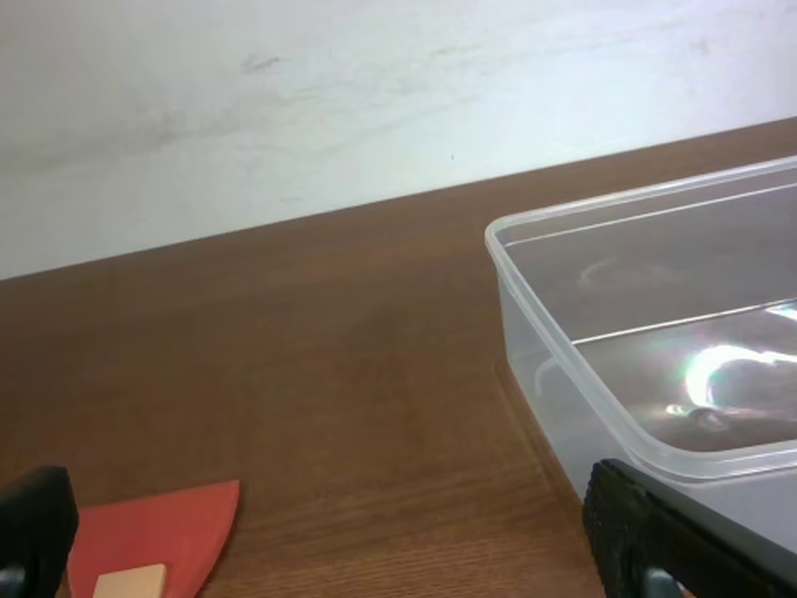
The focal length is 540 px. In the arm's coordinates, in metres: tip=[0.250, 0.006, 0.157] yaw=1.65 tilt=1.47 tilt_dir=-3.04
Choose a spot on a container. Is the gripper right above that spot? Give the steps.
Container: at (681, 284)
Going straight down, the gripper lands: below the image
Offset right in the image: about 0.198 m
Offset up in the image: about 0.229 m
Image right, in the arm's axes = (cos(yaw), sin(yaw)) = (cos(1.65), sin(1.65)) = (-0.079, 0.997)
Image up, in the arm's axes = (-sin(yaw), cos(yaw)) = (-0.997, -0.079)
Move = offset right * image right + offset up * image up = 0.198 * (-0.079, 0.997) + 0.229 * (-0.997, -0.079) = (-0.244, 0.179) m
New position = tip + move = (0.250, 0.006) + (-0.244, 0.179) = (0.006, 0.185) m
Length of the move = sqrt((-0.244)^2 + 0.179^2) = 0.303 m
Lined up (within 0.02 m)? 0.303 >= 0.02, so no
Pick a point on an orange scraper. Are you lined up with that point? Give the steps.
Orange scraper: at (150, 540)
Going straight down, the gripper lands: below the image
Offset right in the image: about -0.127 m
Offset up in the image: about 0.107 m
Image right, in the arm's axes = (cos(yaw), sin(yaw)) = (cos(1.65), sin(1.65)) = (-0.079, 0.997)
Image up, in the arm's axes = (-sin(yaw), cos(yaw)) = (-0.997, -0.079)
Move = offset right * image right + offset up * image up = -0.127 * (-0.079, 0.997) + 0.107 * (-0.997, -0.079) = (-0.097, -0.135) m
New position = tip + move = (0.250, 0.006) + (-0.097, -0.135) = (0.153, -0.129) m
Length of the move = sqrt((-0.097)^2 + (-0.135)^2) = 0.166 m
Lined up (within 0.02 m)? 0.166 >= 0.02, so no
